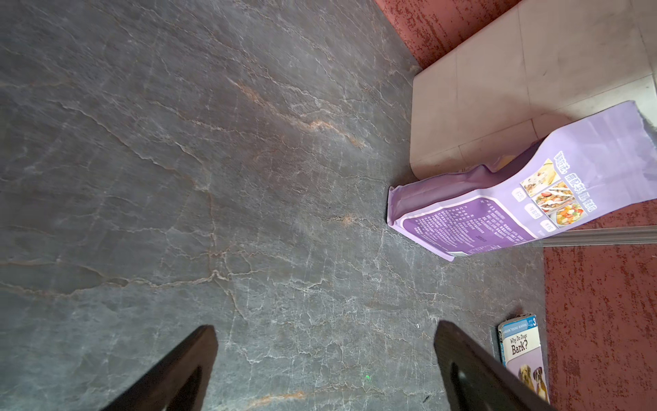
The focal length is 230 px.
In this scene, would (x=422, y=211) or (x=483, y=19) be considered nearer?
(x=422, y=211)

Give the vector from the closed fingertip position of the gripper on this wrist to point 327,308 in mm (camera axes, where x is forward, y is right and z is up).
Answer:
(147, 1, -52)

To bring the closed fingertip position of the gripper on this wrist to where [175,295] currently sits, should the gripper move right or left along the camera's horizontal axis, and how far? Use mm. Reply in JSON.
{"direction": "left", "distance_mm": 111}

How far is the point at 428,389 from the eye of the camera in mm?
314

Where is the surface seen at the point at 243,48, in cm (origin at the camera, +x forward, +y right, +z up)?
(23.4, -8.4, 14.8)

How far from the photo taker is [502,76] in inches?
11.26

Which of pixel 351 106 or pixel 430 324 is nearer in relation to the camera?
pixel 351 106

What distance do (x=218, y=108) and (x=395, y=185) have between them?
0.246 metres

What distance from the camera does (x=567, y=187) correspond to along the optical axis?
229mm

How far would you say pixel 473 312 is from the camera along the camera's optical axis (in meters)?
0.414

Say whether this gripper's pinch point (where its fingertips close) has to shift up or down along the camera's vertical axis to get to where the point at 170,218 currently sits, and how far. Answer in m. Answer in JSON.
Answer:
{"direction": "up", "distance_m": 0.040}

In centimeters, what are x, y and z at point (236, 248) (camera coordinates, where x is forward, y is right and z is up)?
(20.0, -7.8, -3.6)

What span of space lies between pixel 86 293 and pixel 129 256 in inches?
1.12

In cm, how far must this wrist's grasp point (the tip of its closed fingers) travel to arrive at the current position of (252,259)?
13.0

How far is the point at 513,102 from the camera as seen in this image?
266 mm

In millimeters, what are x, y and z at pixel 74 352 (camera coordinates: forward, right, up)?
(139, -151, -84)

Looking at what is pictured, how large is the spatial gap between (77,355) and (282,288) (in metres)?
0.135

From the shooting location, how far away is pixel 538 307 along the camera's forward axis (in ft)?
1.997

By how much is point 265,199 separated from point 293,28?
0.202m

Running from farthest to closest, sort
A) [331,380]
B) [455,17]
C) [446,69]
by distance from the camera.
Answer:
1. [455,17]
2. [446,69]
3. [331,380]

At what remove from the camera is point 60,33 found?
15.7cm

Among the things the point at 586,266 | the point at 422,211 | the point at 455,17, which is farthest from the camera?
the point at 586,266

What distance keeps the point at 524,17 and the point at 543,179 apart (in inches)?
8.08

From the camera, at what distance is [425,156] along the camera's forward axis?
35.0cm

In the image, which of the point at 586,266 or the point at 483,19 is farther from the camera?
the point at 586,266

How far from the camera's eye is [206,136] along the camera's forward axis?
20.1 centimetres

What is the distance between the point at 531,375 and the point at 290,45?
2.361ft
